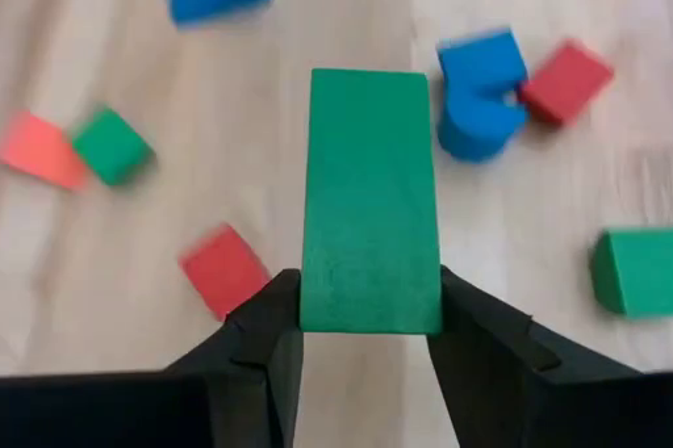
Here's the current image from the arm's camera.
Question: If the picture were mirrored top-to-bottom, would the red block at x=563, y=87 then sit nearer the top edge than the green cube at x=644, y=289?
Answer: no

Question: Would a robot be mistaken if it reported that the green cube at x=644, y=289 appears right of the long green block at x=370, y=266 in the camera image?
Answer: no

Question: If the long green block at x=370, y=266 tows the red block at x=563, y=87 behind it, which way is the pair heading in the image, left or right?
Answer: left

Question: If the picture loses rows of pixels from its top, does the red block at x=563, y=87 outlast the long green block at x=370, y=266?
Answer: no

